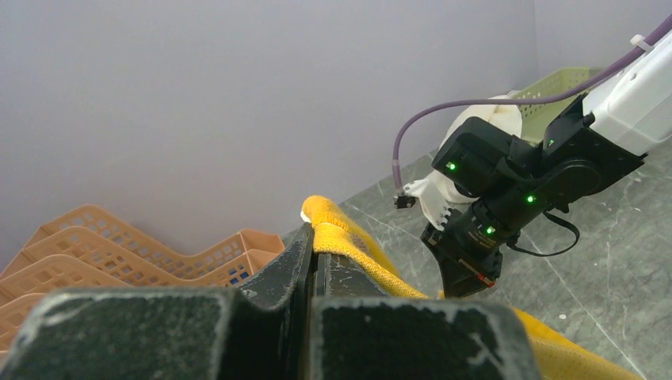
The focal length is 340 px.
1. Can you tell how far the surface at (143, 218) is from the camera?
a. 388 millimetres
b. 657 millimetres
b. 657 millimetres
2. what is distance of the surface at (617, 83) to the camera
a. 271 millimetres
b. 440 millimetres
a. 271 millimetres
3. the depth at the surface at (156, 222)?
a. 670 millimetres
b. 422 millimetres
a. 670 millimetres
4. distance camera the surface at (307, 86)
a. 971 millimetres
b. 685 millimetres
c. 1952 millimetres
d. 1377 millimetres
b. 685 millimetres
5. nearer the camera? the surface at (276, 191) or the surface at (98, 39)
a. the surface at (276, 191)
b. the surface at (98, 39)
b. the surface at (98, 39)
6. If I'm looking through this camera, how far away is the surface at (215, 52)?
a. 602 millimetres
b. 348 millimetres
a. 602 millimetres
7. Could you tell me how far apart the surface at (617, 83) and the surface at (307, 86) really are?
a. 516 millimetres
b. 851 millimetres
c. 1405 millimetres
a. 516 millimetres
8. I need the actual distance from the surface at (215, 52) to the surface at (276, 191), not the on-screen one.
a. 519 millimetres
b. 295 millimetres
b. 295 millimetres
